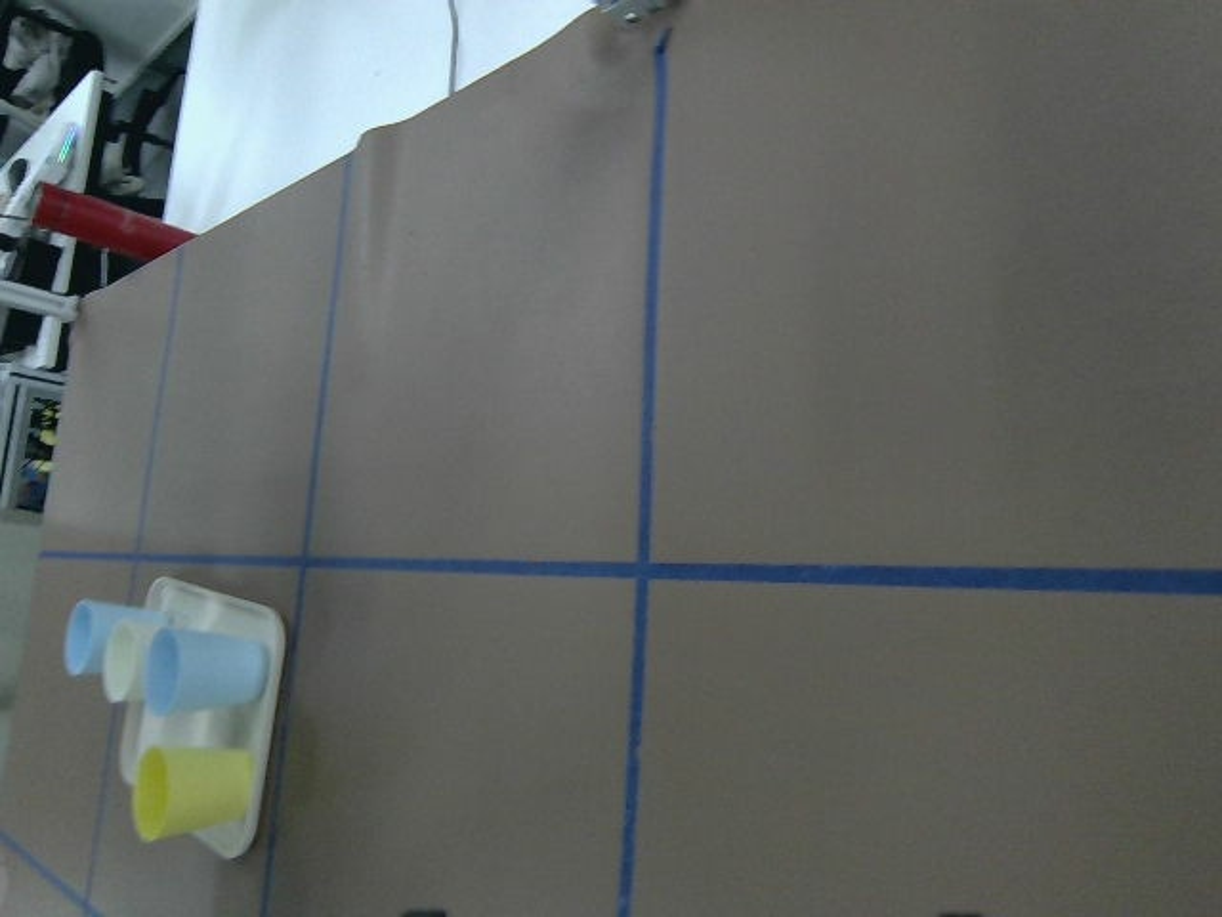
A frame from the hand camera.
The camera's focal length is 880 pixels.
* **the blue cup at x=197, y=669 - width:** 6.2 centimeters
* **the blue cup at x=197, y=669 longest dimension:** 10.3 centimeters
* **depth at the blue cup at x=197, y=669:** 73.5 centimeters
